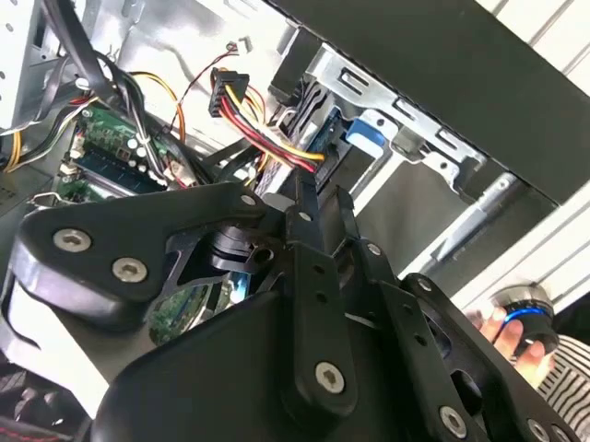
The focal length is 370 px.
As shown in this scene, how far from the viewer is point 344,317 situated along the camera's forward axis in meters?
0.079

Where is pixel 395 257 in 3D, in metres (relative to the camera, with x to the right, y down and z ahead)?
(0.068, 0.026, 0.246)

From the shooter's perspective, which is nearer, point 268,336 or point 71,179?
point 268,336

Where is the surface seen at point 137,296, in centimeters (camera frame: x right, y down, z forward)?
(-2.8, 1.4, 6.5)

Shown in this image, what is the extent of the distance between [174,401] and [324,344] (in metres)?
0.028

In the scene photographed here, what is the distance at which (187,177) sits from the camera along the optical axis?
0.272 metres

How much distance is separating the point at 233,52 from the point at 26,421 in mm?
354

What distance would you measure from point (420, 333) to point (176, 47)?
0.288 metres

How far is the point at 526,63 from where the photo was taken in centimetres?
12.5

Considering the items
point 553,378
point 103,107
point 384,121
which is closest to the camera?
point 384,121

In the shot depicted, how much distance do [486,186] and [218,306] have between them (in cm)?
31.7

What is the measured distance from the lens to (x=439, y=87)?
0.429ft

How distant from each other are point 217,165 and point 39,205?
0.170 m

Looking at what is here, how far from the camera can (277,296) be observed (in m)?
0.085

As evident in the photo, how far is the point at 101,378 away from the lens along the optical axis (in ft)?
0.194

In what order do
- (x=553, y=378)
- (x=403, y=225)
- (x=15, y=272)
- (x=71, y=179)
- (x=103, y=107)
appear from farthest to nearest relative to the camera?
(x=553, y=378) → (x=71, y=179) → (x=103, y=107) → (x=403, y=225) → (x=15, y=272)

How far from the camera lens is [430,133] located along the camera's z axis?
14.5 cm

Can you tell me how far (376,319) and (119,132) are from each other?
0.959 ft

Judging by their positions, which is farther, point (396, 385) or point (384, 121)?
point (384, 121)

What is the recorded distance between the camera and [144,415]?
0.051 meters

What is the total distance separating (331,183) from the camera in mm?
176

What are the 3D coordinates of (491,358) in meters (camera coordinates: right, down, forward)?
(0.052, 0.036, 0.094)
